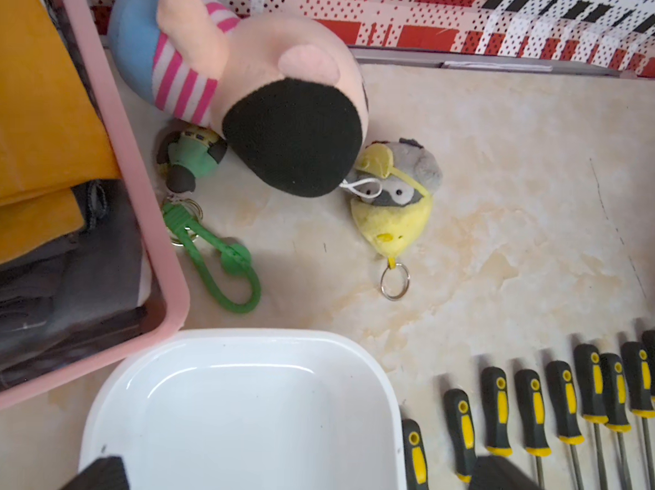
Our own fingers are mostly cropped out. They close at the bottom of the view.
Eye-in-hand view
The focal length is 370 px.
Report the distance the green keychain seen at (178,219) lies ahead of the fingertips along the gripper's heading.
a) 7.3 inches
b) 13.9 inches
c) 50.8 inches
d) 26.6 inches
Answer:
a)
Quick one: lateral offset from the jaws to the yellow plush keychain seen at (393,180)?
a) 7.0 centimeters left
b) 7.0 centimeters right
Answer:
b)
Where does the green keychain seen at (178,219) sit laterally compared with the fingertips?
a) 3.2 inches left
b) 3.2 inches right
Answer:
a)
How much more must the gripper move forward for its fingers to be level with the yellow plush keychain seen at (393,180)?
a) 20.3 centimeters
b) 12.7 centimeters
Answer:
a)
